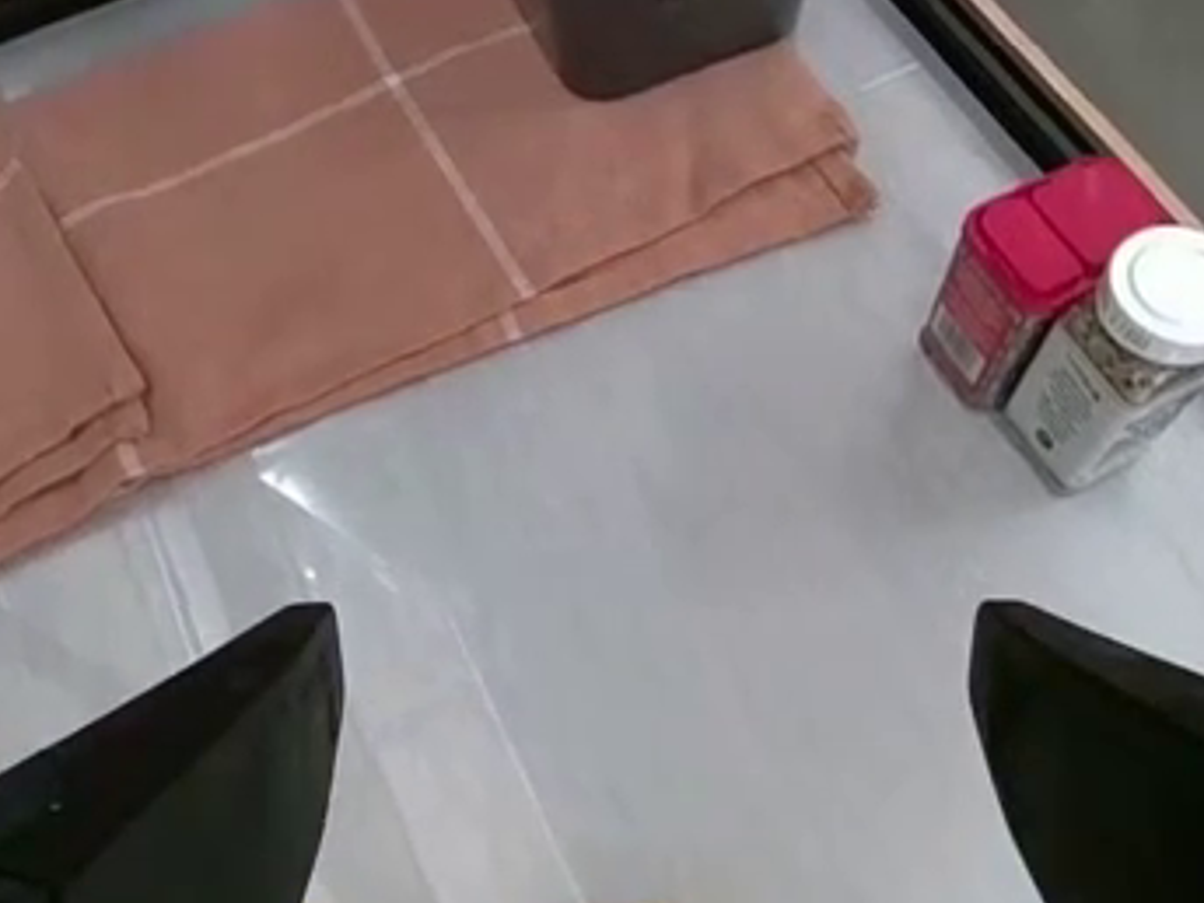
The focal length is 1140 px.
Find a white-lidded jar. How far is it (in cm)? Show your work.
Pixel: (1142, 341)
Endpoints: (1072, 310), (1184, 400)
Span in pixels = √((1184 − 1072)² + (400 − 310)²) = 144 px
Actual span ≈ 4.6 cm
Depth = focal length × actual span / span in pixels = 1140 × 4.6 / 144 = 36.4 cm
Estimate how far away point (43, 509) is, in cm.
45.9
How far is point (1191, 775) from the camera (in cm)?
7.5
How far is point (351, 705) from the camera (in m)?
0.423
